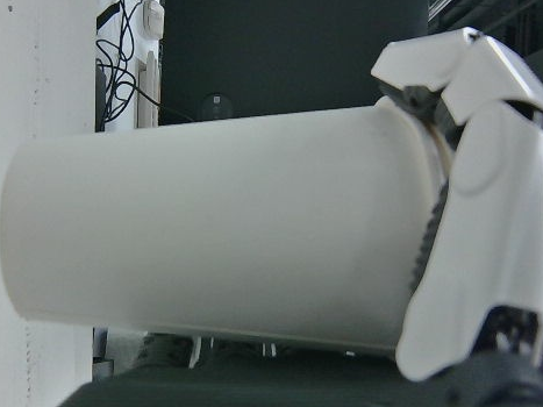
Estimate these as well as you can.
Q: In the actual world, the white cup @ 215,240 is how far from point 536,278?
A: ~6.2 cm
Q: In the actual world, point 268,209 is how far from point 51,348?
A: ~32.6 cm
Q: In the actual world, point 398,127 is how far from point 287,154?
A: ~2.4 cm
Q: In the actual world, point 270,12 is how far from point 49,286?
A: ~58.0 cm
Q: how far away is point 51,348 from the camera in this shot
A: ~38.0 cm
